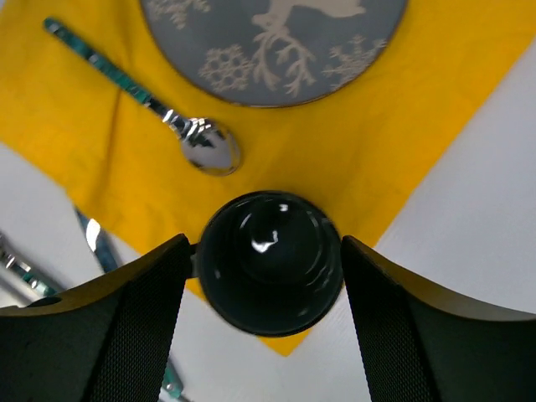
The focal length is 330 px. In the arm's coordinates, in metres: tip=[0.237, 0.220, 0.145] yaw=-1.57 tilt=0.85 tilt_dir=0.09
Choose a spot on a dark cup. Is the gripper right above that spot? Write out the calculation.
Dark cup: at (269, 270)
Going straight down, the gripper lands at: (280, 218)
Error right in the image: about -0.010 m
Error up in the image: about -0.044 m
Image right, in the arm's axes = (cos(yaw), sin(yaw)) = (cos(-1.57), sin(-1.57)) = (0.001, -1.000)
Image up, in the arm's axes = (-sin(yaw), cos(yaw)) = (1.000, 0.001)
Move = error right * image right + error up * image up = -0.010 * (0.001, -1.000) + (-0.044) * (1.000, 0.001) = (-0.044, 0.010) m
New position = tip + move = (0.237, 0.220) + (-0.044, 0.010) = (0.193, 0.230) m
Distance to move = sqrt((-0.044)^2 + 0.010^2) = 0.045 m
Lined up (within 0.02 m)? 0.045 >= 0.02, so no
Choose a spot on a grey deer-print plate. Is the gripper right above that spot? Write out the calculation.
Grey deer-print plate: at (252, 52)
Going straight down, the gripper lands at: (280, 218)
Error right in the image: about -0.023 m
Error up in the image: about 0.133 m
Image right, in the arm's axes = (cos(yaw), sin(yaw)) = (cos(-1.57), sin(-1.57)) = (0.001, -1.000)
Image up, in the arm's axes = (-sin(yaw), cos(yaw)) = (1.000, 0.001)
Move = error right * image right + error up * image up = -0.023 * (0.001, -1.000) + 0.133 * (1.000, 0.001) = (0.133, 0.023) m
New position = tip + move = (0.237, 0.220) + (0.133, 0.023) = (0.370, 0.243) m
Distance to move = sqrt(0.133^2 + 0.023^2) = 0.135 m
Lined up (within 0.02 m)? 0.135 >= 0.02, so no
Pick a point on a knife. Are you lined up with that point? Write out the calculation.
Knife: at (97, 239)
Going straight down, the gripper lands at: (280, 218)
Error right in the image: about -0.166 m
Error up in the image: about -0.022 m
Image right, in the arm's axes = (cos(yaw), sin(yaw)) = (cos(-1.57), sin(-1.57)) = (0.001, -1.000)
Image up, in the arm's axes = (-sin(yaw), cos(yaw)) = (1.000, 0.001)
Move = error right * image right + error up * image up = -0.166 * (0.001, -1.000) + (-0.022) * (1.000, 0.001) = (-0.022, 0.166) m
New position = tip + move = (0.237, 0.220) + (-0.022, 0.166) = (0.215, 0.386) m
Distance to move = sqrt((-0.022)^2 + 0.166^2) = 0.167 m
Lined up (within 0.02 m)? 0.167 >= 0.02, so no
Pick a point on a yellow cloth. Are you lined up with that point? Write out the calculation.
Yellow cloth: at (354, 150)
Going straight down, the gripper lands at: (280, 218)
Error right in the image: about 0.059 m
Error up in the image: about 0.055 m
Image right, in the arm's axes = (cos(yaw), sin(yaw)) = (cos(-1.57), sin(-1.57)) = (0.001, -1.000)
Image up, in the arm's axes = (-sin(yaw), cos(yaw)) = (1.000, 0.001)
Move = error right * image right + error up * image up = 0.059 * (0.001, -1.000) + 0.055 * (1.000, 0.001) = (0.055, -0.059) m
New position = tip + move = (0.237, 0.220) + (0.055, -0.059) = (0.292, 0.161) m
Distance to move = sqrt(0.055^2 + (-0.059)^2) = 0.081 m
Lined up (within 0.02 m)? 0.081 >= 0.02, so no
